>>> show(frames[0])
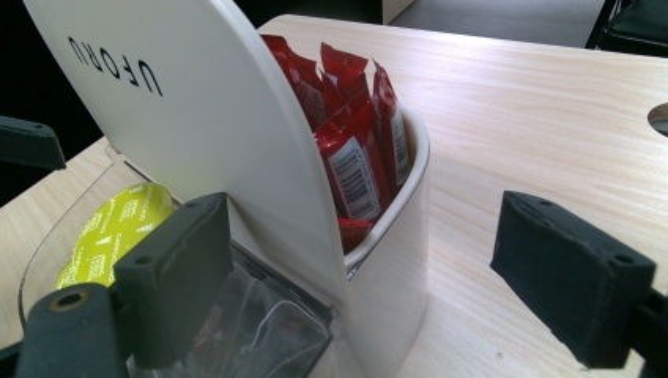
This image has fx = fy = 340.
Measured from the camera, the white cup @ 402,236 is 11.5 cm away.
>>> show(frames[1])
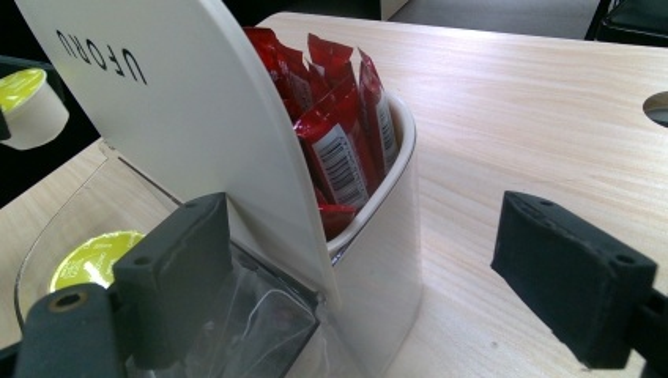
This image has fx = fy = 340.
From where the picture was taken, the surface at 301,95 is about 14.1 cm away.
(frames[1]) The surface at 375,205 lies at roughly 10.2 cm from the camera.
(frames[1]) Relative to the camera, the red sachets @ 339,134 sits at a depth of 10.7 cm.
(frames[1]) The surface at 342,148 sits 10.8 cm from the camera.
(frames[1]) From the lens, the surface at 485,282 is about 21.3 cm away.
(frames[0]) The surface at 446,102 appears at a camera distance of 33.9 cm.
